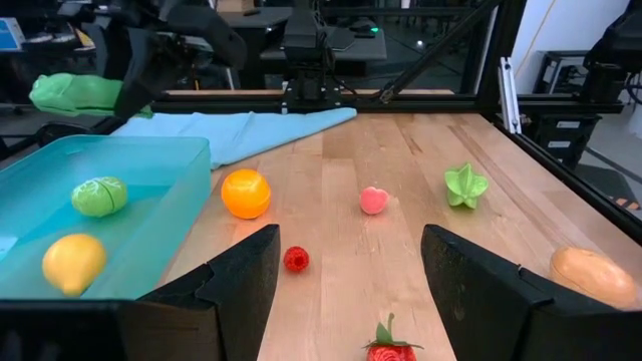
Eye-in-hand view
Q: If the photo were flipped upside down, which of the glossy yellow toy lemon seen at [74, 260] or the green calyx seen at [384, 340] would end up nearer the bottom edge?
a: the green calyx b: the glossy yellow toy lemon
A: b: the glossy yellow toy lemon
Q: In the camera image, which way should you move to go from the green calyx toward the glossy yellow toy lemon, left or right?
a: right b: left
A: b: left
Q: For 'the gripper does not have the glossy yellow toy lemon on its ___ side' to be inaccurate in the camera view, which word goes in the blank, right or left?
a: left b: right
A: a: left
